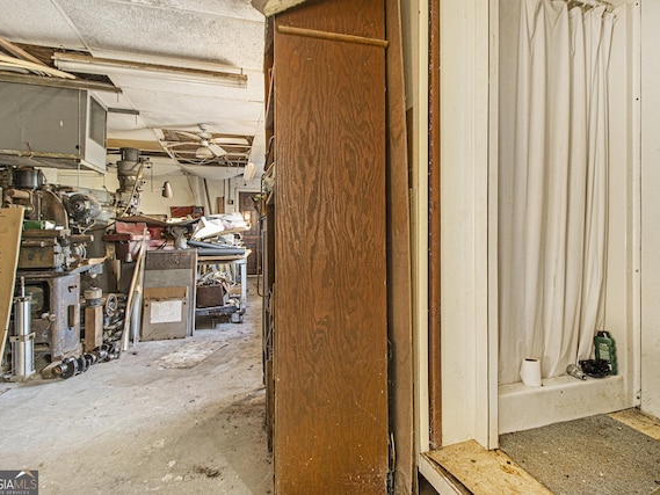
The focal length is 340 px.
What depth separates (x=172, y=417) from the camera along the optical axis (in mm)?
2118

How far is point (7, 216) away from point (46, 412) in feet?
5.28

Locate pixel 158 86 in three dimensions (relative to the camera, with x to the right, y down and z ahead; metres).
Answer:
(-1.56, -1.47, 3.10)

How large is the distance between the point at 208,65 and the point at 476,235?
8.59ft

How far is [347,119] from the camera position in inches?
54.1

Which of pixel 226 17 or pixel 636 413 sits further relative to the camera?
pixel 226 17

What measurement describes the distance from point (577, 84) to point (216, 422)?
2.66 metres

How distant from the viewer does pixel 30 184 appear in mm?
3259

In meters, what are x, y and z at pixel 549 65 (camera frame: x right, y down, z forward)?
(1.03, -0.85, 1.56)

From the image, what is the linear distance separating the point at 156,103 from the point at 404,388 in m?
3.60

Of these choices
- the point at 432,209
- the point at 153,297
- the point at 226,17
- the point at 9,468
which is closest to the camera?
the point at 432,209

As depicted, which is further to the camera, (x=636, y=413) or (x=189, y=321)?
(x=189, y=321)

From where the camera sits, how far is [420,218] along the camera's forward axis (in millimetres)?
1332

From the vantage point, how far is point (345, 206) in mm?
1372

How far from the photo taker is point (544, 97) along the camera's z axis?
1.52m

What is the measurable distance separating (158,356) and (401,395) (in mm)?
2715

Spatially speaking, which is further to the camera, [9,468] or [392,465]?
[9,468]

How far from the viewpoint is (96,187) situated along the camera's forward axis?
22.4ft

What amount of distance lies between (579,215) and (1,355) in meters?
3.84

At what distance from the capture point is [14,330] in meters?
2.72

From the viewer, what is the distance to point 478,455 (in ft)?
4.18

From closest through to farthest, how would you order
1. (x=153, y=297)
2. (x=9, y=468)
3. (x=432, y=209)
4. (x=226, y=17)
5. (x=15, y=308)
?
(x=432, y=209) < (x=9, y=468) < (x=226, y=17) < (x=15, y=308) < (x=153, y=297)

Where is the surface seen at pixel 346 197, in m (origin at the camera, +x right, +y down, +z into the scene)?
(0.07, -0.20, 1.37)
